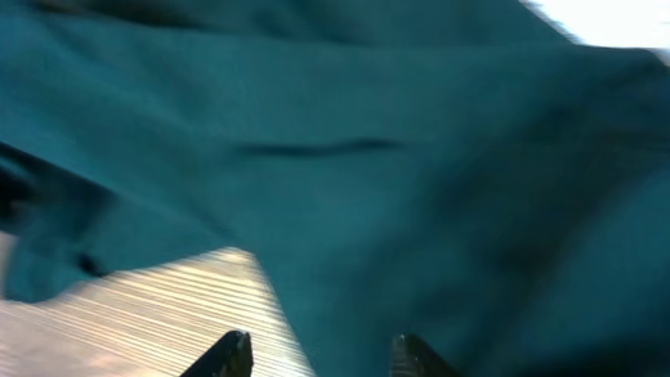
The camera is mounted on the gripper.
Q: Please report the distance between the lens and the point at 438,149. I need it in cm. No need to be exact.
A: about 20 cm
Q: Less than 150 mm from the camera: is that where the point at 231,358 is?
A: yes
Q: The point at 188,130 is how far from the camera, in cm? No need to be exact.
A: about 25 cm
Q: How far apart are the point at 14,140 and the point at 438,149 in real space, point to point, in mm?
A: about 286 mm
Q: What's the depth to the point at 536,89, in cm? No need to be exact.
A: about 18 cm
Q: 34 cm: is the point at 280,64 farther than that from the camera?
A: no
